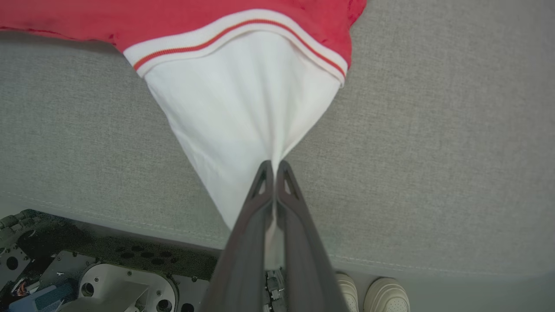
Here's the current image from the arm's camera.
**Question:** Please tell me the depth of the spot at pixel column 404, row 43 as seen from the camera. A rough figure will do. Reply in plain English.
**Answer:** I'd say 160 mm.

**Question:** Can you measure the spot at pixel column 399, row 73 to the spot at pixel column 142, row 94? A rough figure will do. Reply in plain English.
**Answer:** Around 195 mm.

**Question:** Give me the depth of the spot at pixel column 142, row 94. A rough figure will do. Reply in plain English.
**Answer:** It's 155 mm away.

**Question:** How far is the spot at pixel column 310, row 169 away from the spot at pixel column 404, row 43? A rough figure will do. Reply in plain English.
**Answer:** Looks like 122 mm.

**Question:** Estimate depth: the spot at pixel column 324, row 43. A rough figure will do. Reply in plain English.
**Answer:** That's 147 mm.

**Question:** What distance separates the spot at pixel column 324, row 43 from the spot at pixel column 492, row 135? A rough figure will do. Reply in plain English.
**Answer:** That's roughly 157 mm.

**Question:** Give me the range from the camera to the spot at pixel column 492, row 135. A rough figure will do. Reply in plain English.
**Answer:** Close to 165 mm.

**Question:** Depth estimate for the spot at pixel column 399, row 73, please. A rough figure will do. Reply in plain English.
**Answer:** Its depth is about 160 mm.

